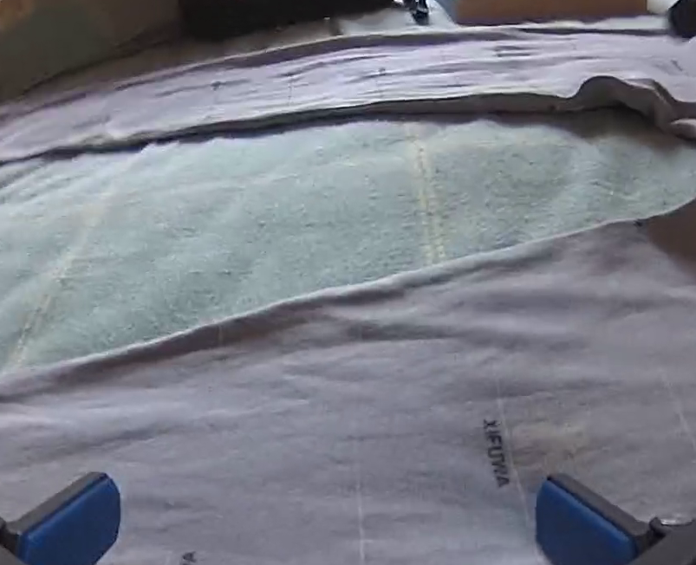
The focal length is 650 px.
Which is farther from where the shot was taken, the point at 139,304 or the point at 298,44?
the point at 298,44

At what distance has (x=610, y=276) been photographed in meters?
0.21

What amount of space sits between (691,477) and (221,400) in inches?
5.25

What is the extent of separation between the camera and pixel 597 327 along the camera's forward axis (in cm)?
19.0

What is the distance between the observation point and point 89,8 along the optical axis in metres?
0.56

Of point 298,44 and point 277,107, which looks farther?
point 298,44

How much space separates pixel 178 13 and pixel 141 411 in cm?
49.7

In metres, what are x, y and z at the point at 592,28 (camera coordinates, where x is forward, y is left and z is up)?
(0.442, -0.187, 0.196)

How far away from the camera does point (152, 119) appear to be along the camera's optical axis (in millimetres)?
412

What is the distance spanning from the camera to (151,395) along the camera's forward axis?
191 mm

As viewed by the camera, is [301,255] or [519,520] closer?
[519,520]

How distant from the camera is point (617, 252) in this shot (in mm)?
219

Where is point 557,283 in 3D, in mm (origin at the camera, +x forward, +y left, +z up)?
(209, -70, 0)

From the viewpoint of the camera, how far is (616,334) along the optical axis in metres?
0.19

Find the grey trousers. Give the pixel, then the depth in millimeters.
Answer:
(422, 403), 174 millimeters

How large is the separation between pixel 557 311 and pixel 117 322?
0.509 ft

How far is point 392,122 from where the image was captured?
332 millimetres

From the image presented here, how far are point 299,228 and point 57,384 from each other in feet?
0.37
